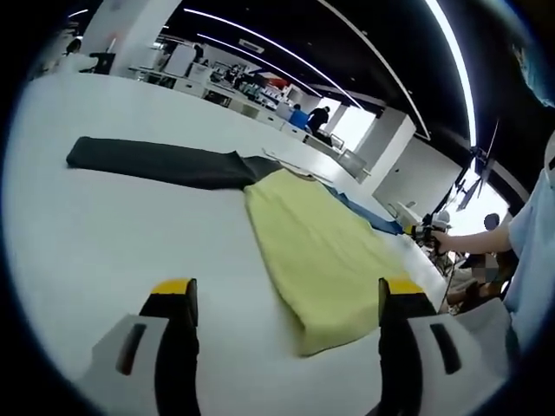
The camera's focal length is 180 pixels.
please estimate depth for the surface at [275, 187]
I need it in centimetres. 34.3cm
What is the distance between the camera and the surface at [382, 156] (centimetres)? 377.2cm
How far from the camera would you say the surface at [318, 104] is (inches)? 257.4in
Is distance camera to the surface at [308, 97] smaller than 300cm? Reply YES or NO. NO
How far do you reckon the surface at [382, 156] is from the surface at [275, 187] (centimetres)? 426.5cm
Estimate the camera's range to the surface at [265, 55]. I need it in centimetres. 462.0cm
